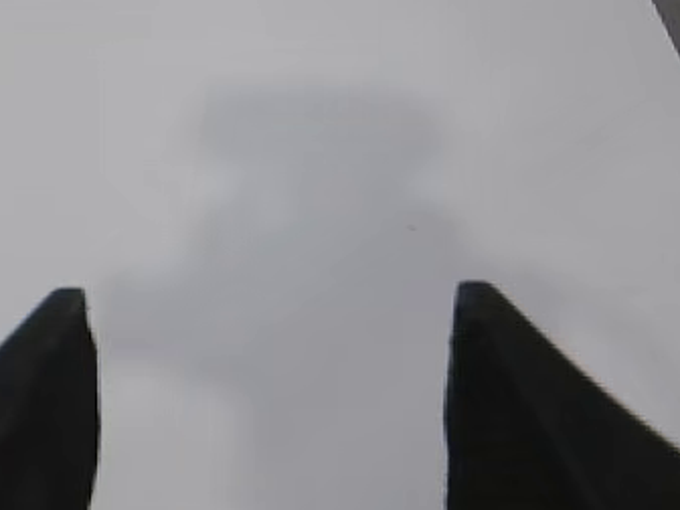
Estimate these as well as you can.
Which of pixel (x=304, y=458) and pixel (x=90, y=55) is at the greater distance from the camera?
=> Pixel (x=90, y=55).
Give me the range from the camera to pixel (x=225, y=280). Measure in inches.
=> 14.2 inches.
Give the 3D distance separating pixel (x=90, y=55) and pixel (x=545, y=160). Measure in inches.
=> 7.6 inches.
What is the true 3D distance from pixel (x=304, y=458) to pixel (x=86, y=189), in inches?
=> 5.2 inches.
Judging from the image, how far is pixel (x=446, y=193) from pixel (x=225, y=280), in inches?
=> 3.7 inches.
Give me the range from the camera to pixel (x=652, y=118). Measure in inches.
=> 16.5 inches.
